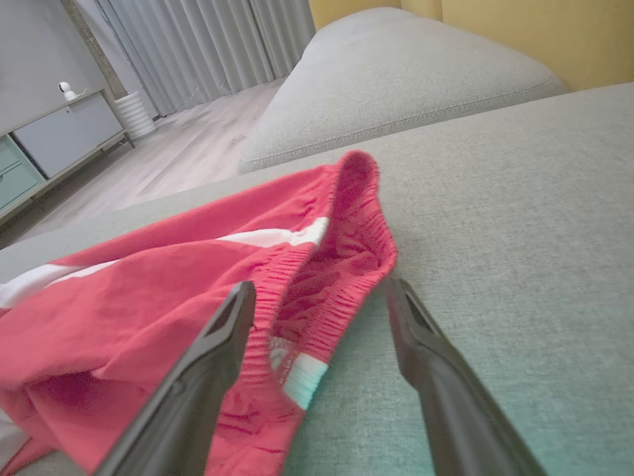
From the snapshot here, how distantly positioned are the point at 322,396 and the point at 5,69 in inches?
123.24

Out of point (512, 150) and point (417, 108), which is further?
point (417, 108)

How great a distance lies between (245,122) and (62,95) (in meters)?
1.511

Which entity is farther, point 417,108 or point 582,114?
point 417,108

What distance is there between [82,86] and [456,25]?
115.44 inches

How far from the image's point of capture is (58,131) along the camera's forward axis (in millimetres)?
2150

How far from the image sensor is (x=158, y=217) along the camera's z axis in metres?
0.350

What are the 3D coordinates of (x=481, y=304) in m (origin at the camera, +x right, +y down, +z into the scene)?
(0.075, 0.030, 0.147)

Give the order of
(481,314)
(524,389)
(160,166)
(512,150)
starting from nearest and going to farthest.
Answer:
(524,389), (481,314), (512,150), (160,166)

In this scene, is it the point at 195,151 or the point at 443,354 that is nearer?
the point at 443,354

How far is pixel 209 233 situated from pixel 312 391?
0.137 m

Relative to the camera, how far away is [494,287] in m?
0.152

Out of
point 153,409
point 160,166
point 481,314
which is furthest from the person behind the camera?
point 160,166

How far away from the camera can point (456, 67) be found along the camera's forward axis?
1.830 ft

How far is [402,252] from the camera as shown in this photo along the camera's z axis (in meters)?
0.187

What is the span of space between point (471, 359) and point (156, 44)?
4.069 metres

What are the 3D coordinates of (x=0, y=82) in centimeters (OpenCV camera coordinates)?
(-206.7, -102.1, 210.0)

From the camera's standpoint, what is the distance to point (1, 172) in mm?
1772

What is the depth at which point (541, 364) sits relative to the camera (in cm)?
12.0

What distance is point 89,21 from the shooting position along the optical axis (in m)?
2.929

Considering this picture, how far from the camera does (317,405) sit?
0.133 meters

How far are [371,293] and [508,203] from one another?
10.4 cm

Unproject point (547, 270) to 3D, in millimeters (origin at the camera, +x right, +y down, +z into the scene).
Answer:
(109, 15, 151)
